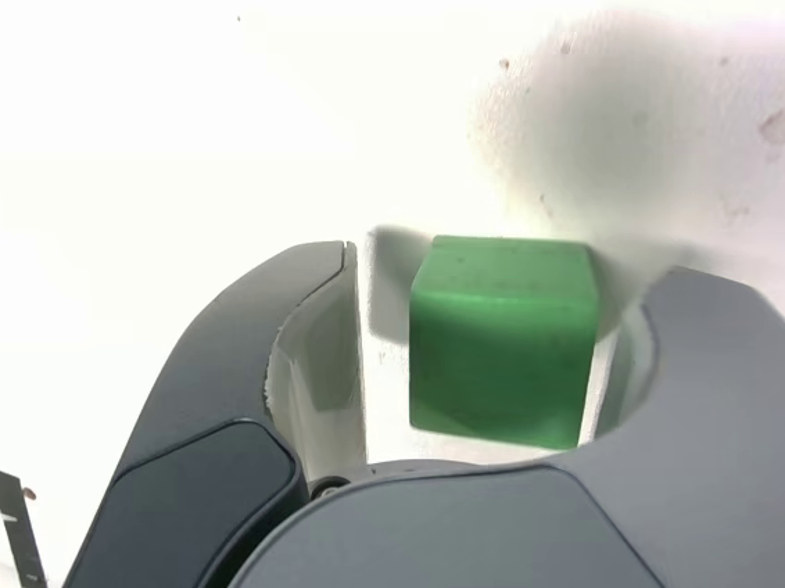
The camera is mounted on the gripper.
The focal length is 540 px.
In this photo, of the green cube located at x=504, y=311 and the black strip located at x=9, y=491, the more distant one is the black strip.
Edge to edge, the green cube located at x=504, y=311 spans 4 cm.
